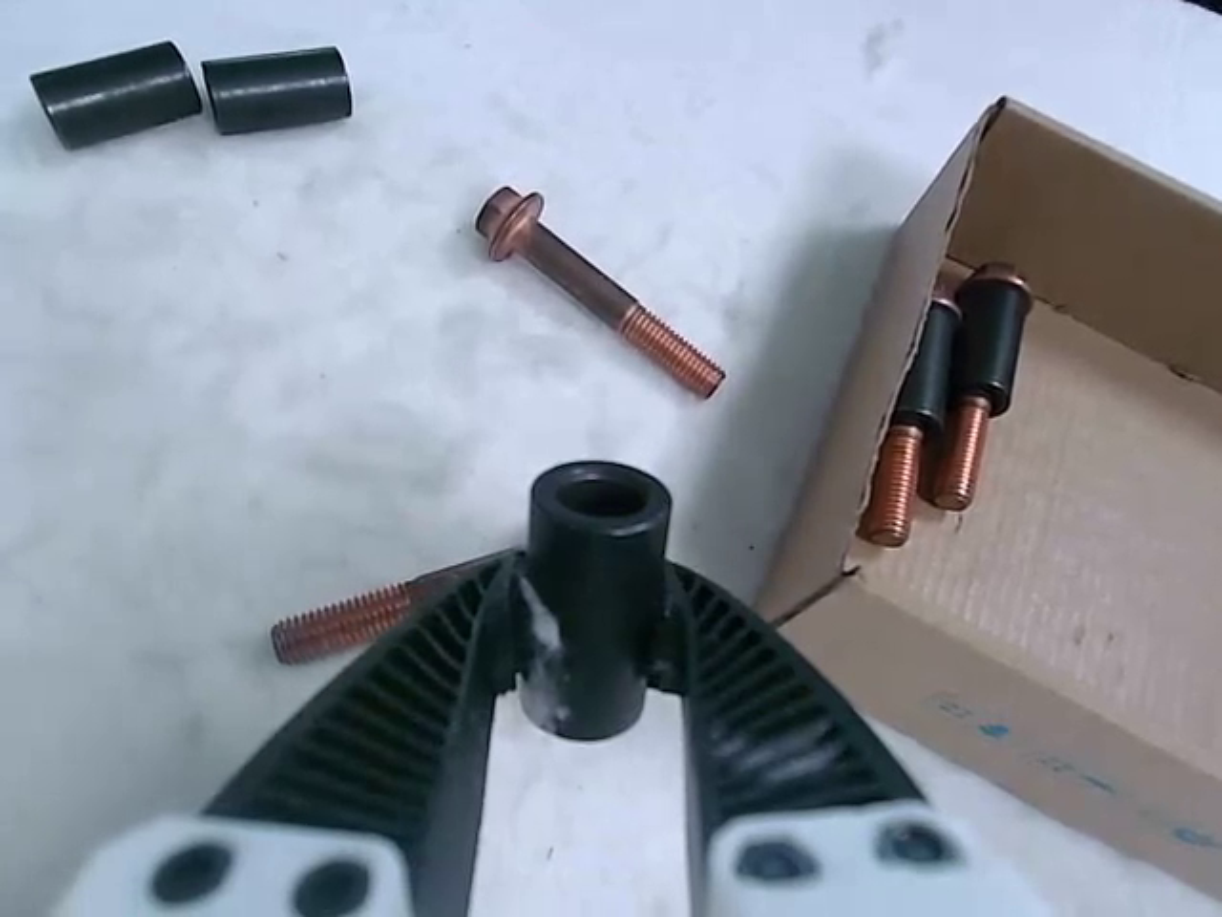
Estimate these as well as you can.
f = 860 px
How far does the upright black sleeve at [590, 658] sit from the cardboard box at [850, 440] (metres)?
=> Approx. 0.096 m.
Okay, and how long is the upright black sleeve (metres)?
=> Approx. 0.042 m.
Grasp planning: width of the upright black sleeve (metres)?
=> Approx. 0.021 m.
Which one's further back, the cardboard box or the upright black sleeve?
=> The cardboard box.
